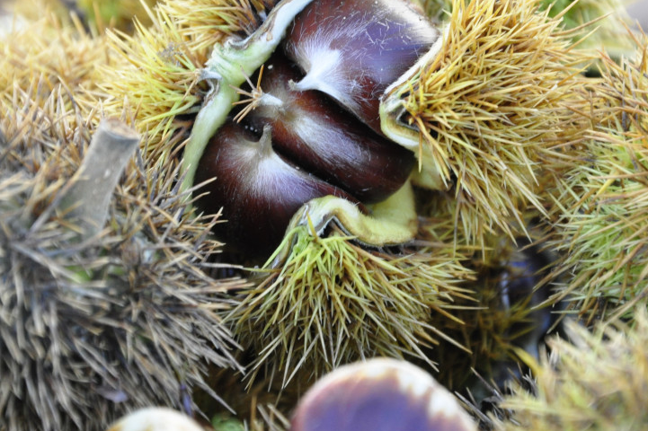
Operator: wondering how long the broken stem is
Report lengths in cm.
Robot: 1.7
Operator: How broad is the broken stem? Report lengths in cm.
Robot: 0.6
